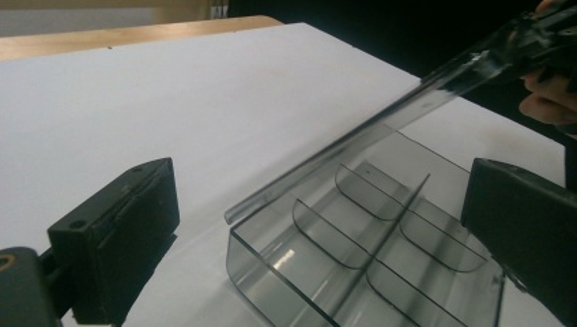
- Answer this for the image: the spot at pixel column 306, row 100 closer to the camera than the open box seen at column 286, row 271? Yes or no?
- no
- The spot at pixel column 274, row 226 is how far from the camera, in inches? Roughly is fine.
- about 8 inches
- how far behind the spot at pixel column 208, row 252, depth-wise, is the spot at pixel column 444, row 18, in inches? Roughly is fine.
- about 16 inches
